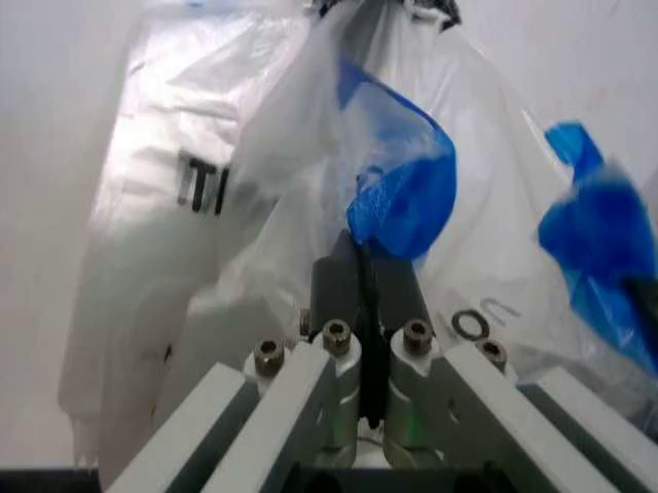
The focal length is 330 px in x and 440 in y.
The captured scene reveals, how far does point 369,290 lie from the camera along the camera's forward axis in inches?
4.27

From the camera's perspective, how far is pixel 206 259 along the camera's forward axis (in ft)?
0.866

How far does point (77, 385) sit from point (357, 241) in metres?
0.261

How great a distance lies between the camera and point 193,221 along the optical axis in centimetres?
24.3

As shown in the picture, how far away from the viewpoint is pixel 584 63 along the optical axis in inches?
14.25

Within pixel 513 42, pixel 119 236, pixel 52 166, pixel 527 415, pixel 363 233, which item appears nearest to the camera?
pixel 527 415

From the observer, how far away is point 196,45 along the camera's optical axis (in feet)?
0.762

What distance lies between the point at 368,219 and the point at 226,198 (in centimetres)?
15.0

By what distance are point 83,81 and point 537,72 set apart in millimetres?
418

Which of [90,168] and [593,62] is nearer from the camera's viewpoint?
[90,168]

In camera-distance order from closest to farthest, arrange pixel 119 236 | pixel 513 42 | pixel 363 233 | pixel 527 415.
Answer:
pixel 527 415 → pixel 363 233 → pixel 119 236 → pixel 513 42

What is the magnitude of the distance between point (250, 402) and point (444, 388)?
0.045 metres

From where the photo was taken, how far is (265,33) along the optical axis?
241mm

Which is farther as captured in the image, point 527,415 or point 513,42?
point 513,42

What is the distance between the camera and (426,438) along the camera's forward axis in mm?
88

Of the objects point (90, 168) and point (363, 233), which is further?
point (90, 168)

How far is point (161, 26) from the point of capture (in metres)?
0.234

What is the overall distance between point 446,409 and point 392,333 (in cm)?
2.1

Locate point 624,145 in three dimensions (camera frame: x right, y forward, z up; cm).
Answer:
(39.0, 44.0, 10.4)

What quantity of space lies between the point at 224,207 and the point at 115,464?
231 mm

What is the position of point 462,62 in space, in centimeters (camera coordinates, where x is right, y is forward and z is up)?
(12.8, 32.0, 13.5)

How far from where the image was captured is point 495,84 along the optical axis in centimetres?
34.1

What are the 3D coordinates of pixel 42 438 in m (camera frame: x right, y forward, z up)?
(-0.340, 0.395, -0.167)
